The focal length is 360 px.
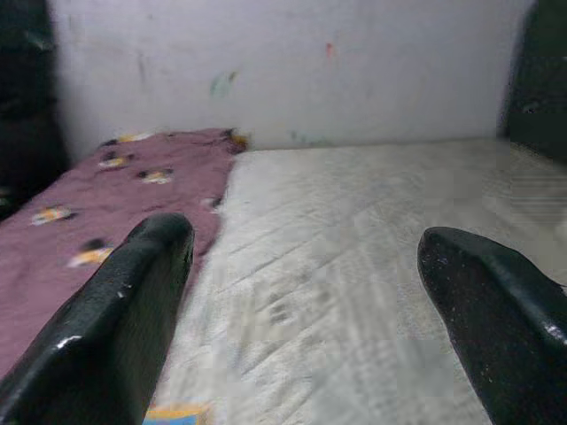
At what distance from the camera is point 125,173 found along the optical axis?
1.215 m

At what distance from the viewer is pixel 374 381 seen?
0.515 meters

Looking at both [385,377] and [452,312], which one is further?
[385,377]

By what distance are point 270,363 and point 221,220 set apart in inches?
18.82

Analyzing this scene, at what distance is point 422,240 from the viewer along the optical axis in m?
0.104

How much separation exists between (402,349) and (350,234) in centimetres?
34.7

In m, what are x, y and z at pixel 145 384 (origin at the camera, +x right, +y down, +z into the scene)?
(-0.028, 0.035, 0.073)

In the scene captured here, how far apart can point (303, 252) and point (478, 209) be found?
0.495 meters

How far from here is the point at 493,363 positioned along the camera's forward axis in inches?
2.76

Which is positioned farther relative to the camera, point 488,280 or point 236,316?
point 236,316

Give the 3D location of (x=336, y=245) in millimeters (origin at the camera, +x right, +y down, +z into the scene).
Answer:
(118, 79, 829)

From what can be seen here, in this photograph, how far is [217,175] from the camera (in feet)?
3.939

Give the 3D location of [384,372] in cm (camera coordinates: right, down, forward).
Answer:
(14.7, 23.7, 52.6)

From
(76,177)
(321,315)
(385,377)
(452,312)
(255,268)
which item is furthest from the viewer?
(76,177)

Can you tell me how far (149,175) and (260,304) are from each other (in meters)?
0.724

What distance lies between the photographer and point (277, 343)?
0.588m

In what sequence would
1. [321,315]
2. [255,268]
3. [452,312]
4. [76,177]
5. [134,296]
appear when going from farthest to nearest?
1. [76,177]
2. [255,268]
3. [321,315]
4. [452,312]
5. [134,296]

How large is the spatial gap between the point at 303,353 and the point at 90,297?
21.62 inches

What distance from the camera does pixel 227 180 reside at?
1195 millimetres

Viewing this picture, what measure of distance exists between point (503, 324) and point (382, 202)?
96.4 centimetres

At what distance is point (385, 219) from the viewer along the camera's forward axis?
3.026 ft

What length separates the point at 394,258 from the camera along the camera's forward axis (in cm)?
77.2

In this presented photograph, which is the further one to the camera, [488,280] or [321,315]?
[321,315]
